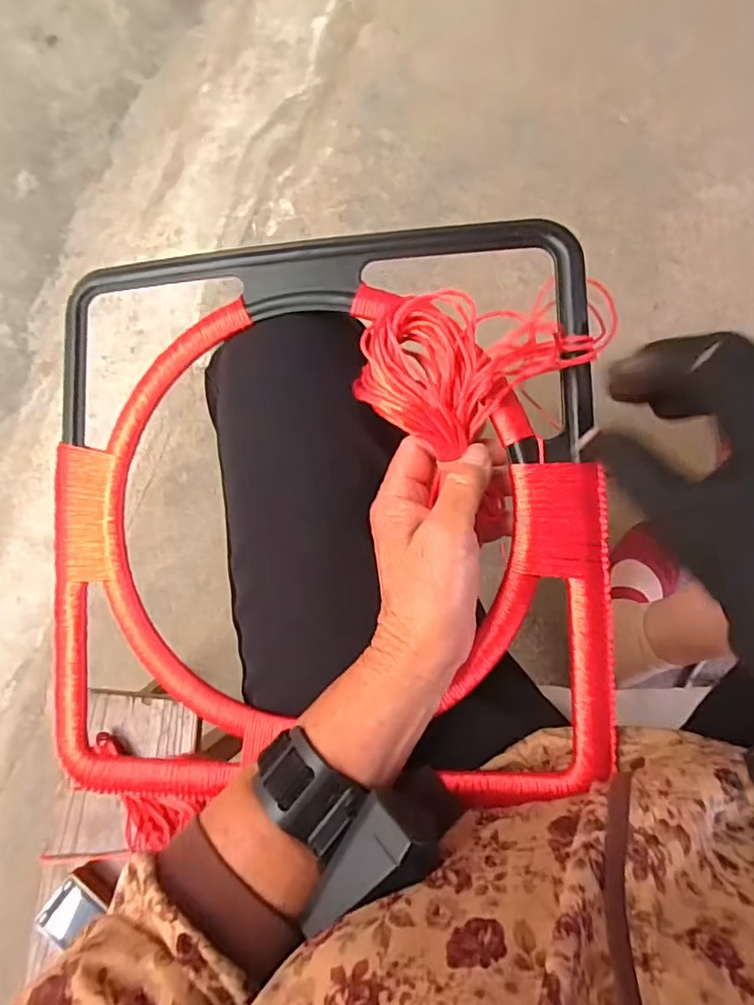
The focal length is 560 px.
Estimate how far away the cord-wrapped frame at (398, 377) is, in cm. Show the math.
Edge pixels: (472, 224), (472, 805)
Actual size ~ 34.7 cm
Size in pixels = 805 - 224 = 581 px
Distance from the camera = focal length * actual size / size in pixels = 560 * 34.7 / 581 = 33.4 cm
